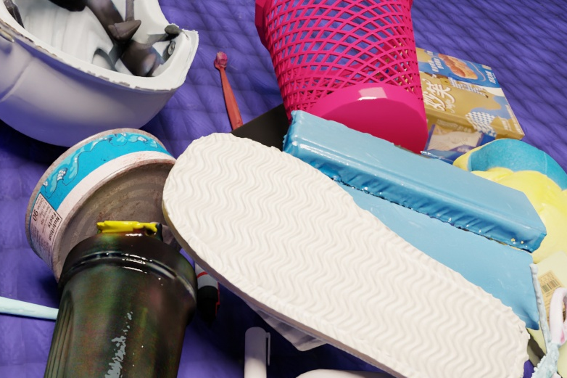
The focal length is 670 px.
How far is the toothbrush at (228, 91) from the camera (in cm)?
84.7
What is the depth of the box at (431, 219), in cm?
55.6
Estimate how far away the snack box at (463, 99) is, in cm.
89.5
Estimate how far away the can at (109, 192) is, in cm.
50.8
